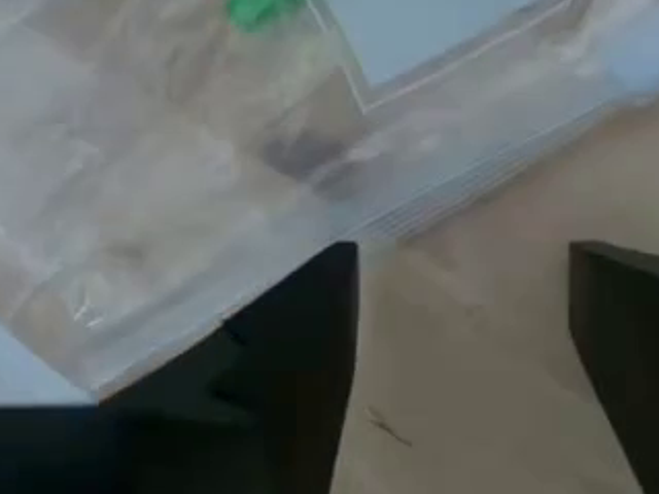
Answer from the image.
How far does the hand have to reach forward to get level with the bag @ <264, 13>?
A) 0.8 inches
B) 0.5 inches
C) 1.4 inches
C) 1.4 inches
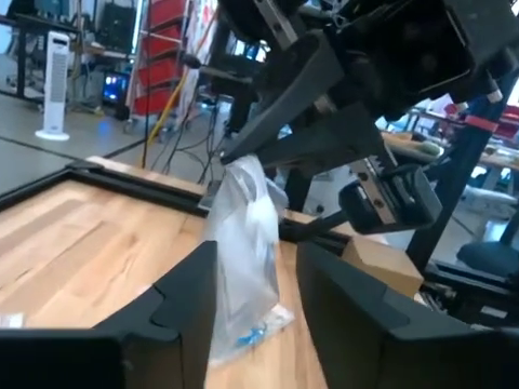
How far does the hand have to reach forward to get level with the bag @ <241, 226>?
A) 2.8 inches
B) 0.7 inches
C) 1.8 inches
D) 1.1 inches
B) 0.7 inches
